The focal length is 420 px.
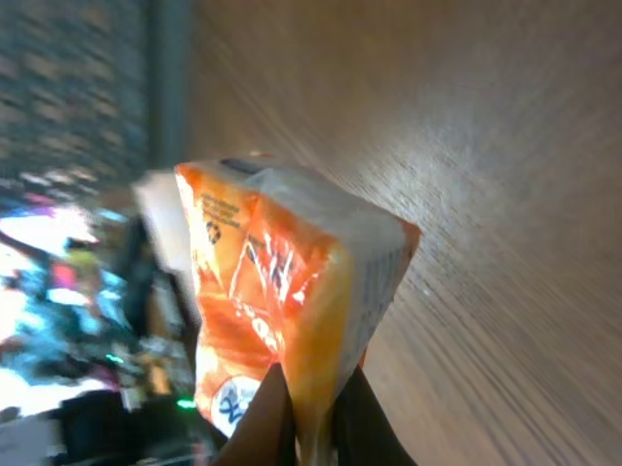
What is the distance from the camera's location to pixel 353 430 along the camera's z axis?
0.065 metres

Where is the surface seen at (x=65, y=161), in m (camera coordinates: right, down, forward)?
(-0.236, -0.069, 0.401)

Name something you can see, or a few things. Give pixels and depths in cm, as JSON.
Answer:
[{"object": "packet", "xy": [284, 291], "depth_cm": 8.1}]

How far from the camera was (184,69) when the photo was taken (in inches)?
15.97

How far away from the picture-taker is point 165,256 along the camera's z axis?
632mm

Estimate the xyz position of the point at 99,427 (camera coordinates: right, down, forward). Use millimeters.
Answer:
(-202, 186, 397)

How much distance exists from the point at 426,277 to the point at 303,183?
0.267ft

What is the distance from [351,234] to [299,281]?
0.013m

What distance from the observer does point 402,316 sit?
178 mm

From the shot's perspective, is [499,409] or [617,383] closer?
[617,383]

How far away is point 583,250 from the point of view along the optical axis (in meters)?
0.110

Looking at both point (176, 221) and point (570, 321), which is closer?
point (570, 321)

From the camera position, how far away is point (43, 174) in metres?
0.398

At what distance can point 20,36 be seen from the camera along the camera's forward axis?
0.319 metres

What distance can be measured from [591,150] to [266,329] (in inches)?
3.64

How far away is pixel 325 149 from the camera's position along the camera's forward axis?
0.211m

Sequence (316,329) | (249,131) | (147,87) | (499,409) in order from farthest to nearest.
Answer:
(147,87)
(249,131)
(499,409)
(316,329)

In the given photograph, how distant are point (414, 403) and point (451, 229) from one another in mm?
80
